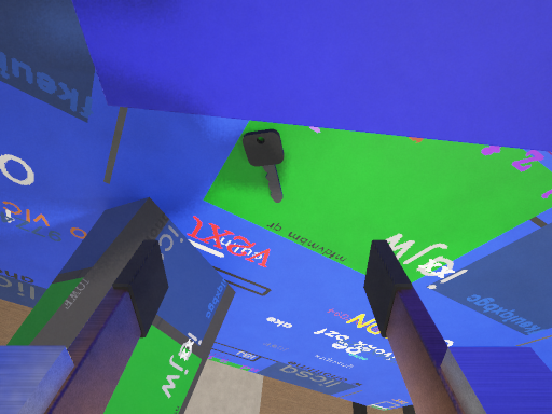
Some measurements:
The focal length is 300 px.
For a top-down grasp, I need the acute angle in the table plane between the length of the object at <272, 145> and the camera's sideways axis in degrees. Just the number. 78
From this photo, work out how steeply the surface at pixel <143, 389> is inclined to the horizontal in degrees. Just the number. 77
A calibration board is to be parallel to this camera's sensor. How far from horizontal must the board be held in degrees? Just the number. 44
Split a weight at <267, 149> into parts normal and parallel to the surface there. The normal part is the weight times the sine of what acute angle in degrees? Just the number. 89
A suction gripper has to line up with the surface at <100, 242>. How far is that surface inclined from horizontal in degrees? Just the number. 90
